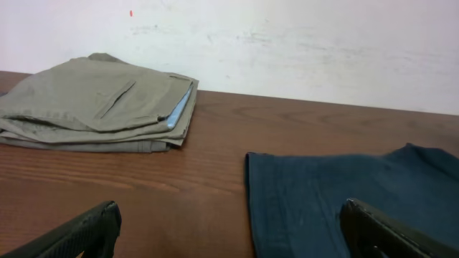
1. Work out how far left or right the navy fabric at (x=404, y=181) is from the claw. Give it in m. Format: JSON Count right as positive.
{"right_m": 0.28}
